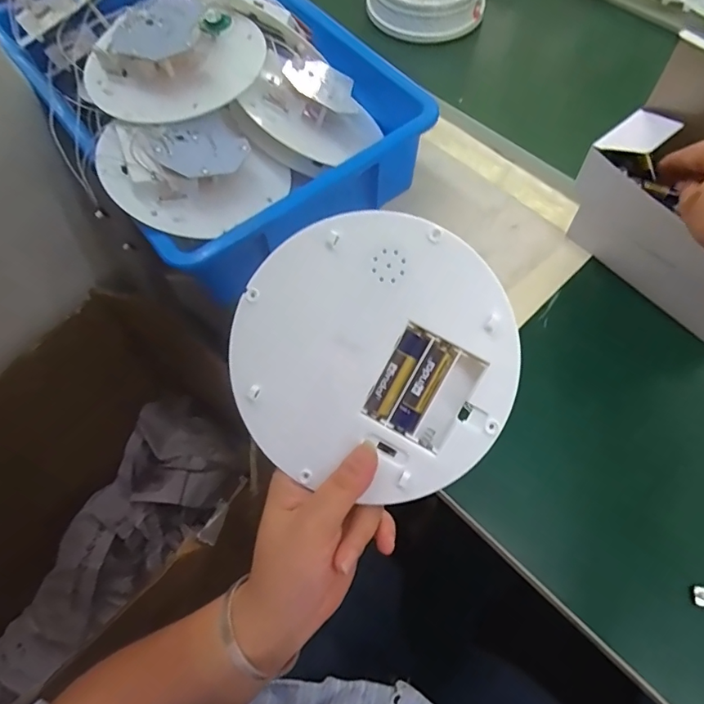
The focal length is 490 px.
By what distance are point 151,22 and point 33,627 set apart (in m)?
0.94

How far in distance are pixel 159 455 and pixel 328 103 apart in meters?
0.67

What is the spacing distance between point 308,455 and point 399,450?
0.162 ft

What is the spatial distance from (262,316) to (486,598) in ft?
1.50

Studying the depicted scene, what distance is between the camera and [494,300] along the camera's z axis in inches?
9.57

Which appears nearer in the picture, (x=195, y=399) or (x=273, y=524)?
(x=273, y=524)

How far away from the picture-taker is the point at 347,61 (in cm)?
46.7

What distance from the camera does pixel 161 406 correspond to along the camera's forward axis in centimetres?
87.7

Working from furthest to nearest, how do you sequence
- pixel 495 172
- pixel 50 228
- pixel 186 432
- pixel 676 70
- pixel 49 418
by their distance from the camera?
pixel 186 432
pixel 50 228
pixel 49 418
pixel 495 172
pixel 676 70

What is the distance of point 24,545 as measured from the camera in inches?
27.04

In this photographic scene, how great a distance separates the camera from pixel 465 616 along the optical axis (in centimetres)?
54.5

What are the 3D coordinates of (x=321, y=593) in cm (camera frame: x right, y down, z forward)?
(-1.6, 12.7, 25.4)

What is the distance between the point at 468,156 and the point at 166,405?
65.8 cm

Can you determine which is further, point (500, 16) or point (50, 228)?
point (50, 228)

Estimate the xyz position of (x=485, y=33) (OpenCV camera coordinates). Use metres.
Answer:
(0.172, -0.407, 0.629)

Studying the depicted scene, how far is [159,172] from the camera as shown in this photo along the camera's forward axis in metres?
0.38

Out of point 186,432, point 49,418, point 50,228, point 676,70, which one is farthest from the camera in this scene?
point 186,432

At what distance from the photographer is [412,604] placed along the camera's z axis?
22.26 inches

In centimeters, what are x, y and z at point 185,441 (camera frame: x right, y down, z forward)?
(-30.5, 16.4, 90.0)

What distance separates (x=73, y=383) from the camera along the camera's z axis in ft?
2.05

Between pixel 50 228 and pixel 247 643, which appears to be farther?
pixel 50 228

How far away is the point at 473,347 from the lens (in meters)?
0.25

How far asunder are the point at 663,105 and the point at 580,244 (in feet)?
0.41
